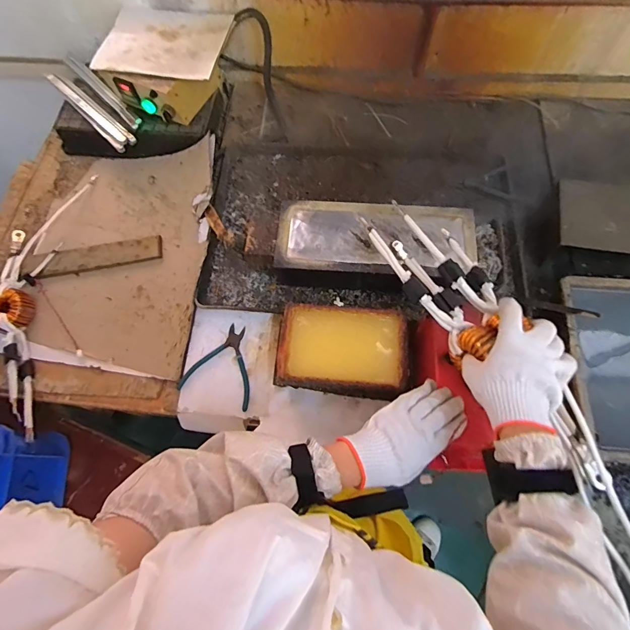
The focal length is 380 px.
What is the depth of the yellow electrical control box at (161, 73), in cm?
80.8
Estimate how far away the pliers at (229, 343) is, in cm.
65.7
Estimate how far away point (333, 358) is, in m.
0.590
